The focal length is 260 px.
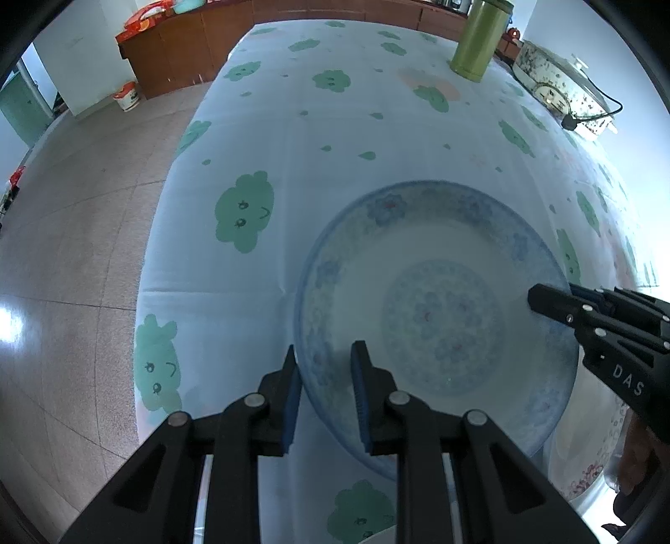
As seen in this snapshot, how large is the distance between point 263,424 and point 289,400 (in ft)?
0.044

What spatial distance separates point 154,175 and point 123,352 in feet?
3.369

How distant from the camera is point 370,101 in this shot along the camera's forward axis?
0.215m

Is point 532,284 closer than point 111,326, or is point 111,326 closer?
point 532,284

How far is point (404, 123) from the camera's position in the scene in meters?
0.206

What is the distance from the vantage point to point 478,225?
15.3 cm

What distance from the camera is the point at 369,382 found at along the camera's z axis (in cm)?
8.9

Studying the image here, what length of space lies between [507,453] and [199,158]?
0.875 feet

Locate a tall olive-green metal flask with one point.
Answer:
(480,42)

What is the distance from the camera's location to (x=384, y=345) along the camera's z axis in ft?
0.444

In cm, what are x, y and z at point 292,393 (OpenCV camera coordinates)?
(-1.3, 3.9, 8.8)

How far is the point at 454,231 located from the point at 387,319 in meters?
0.078

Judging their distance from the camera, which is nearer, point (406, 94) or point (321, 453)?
point (321, 453)

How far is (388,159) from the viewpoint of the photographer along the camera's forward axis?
0.188 meters

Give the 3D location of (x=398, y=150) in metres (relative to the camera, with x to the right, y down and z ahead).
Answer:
(0.061, -0.118, 0.193)

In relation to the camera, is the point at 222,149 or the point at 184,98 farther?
the point at 184,98

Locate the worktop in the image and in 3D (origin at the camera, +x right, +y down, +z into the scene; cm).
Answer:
(335, 126), at (0.7, -14.5, 19.9)

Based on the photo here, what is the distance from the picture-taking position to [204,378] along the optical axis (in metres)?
0.136

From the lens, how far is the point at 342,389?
0.126 meters
